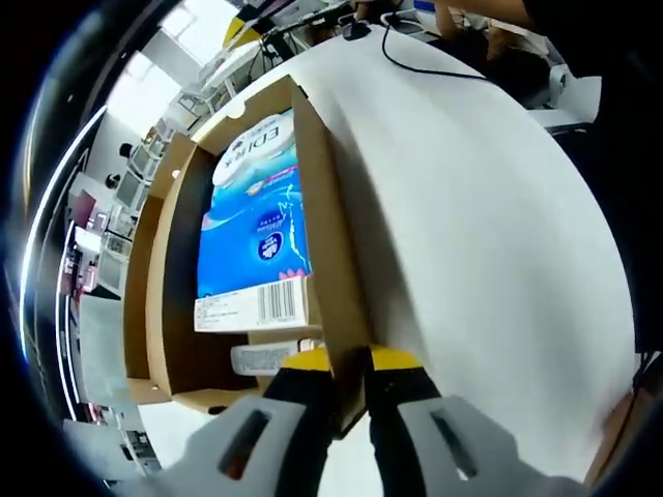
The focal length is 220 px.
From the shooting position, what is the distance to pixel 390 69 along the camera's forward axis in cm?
25.2

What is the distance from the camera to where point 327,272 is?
0.368ft

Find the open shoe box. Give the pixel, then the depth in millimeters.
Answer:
[329,259], 120 millimeters

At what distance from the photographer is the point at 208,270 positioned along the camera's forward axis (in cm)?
16.4

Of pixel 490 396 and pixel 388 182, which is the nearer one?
pixel 490 396

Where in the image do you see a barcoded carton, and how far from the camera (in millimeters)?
(252, 307), 127 millimeters

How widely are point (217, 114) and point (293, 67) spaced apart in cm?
29.4

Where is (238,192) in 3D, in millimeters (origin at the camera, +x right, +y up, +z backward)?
(-98, 54, -180)

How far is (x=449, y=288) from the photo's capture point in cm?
14.9

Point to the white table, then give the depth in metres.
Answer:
(487, 249), 0.145 metres

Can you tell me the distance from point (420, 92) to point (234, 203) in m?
0.256

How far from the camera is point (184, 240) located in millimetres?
176

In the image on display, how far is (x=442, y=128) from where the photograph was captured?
18.9 cm

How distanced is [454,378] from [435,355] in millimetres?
24

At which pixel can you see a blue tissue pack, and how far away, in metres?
(255, 233), 0.152 metres

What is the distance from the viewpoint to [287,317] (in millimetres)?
115

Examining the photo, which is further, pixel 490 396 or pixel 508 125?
pixel 508 125

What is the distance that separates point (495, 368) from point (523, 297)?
0.057 metres

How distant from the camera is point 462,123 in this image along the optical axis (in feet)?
0.596

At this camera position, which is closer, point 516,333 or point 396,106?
point 516,333

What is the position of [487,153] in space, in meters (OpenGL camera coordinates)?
(0.137, 0.094, -0.163)
